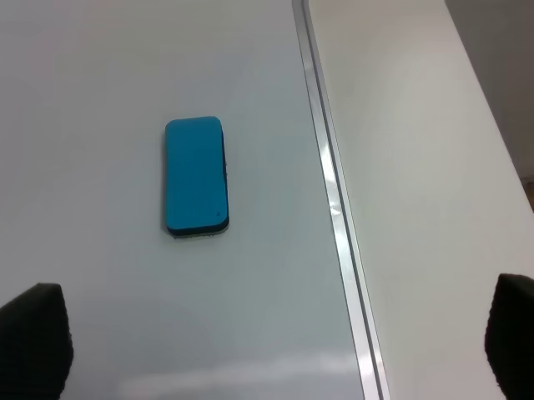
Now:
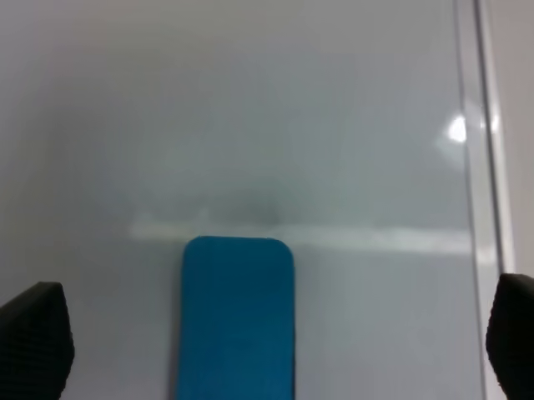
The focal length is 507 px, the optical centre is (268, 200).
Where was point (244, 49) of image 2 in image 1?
[201, 65]
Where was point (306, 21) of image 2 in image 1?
[232, 51]
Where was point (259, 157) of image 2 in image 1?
[212, 105]
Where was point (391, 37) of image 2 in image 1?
[276, 53]
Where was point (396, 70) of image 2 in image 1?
[280, 65]
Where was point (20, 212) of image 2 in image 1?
[89, 139]
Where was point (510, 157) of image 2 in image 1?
[339, 91]
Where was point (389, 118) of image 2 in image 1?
[278, 83]
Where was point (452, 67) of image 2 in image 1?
[307, 61]
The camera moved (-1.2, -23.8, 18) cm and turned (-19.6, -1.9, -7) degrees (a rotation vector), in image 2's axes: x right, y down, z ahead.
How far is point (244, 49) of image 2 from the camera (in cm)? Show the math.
Same point in image 1: (201, 65)
Lens distortion: small
Corrected for the turn = (201, 65) rotated by (19.6, 1.9, 7) degrees = (240, -155)
Shift in y = -155 - 49 = -204 px
Pixels from centre = -155 - 200 = -355 px
Depth = (focal length * move down - pixels from centre * move ahead) / shift = (507 * (-23.8) - (-355) * 18) / (-204) = (-12066.6 - (-6390)) / (-204) = -5676.6 / (-204) = 27.8 cm
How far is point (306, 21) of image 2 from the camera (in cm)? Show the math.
Same point in image 1: (232, 51)
Lens distortion: small
Corrected for the turn = (232, 51) rotated by (19.6, 1.9, 7) degrees = (278, -170)
Shift in y = -170 - 21 = -191 px
Pixels from centre = -170 - 200 = -370 px
Depth = (focal length * move down - pixels from centre * move ahead) / shift = (507 * (-23.8) - (-370) * 18) / (-191) = (-12066.6 - (-6660)) / (-191) = -5406.6 / (-191) = 28.3 cm
